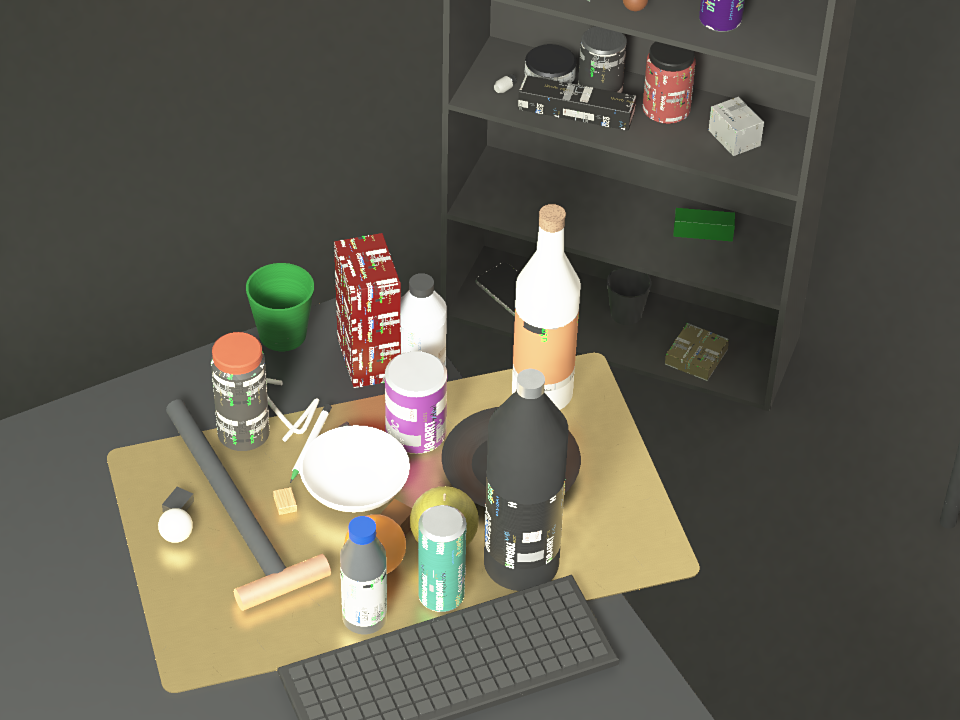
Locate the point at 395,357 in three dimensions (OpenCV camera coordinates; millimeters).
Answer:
(-101, -3, 2809)

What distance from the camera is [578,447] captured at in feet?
9.314

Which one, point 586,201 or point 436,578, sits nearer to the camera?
point 436,578

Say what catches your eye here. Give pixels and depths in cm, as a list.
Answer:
- hammer (245, 521): 273.7 cm
- bottle (525, 486): 257.2 cm

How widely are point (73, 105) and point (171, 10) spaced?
0.344 meters

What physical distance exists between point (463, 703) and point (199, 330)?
172.5 centimetres

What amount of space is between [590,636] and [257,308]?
60.7 centimetres

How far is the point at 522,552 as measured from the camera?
2.655m

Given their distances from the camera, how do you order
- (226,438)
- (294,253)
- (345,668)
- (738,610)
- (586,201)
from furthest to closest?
(294,253), (586,201), (738,610), (226,438), (345,668)

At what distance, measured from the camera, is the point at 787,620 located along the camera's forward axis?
12.340ft

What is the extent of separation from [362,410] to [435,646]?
1.255 ft

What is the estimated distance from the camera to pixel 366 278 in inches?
110.81

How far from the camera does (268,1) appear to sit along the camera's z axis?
4831 mm

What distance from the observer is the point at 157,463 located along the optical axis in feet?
9.282

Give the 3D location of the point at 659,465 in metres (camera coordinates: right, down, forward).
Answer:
(0.304, 0.179, 3.982)

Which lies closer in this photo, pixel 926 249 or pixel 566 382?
pixel 566 382

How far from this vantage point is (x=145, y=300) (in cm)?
422.9

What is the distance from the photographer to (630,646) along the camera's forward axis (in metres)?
2.658
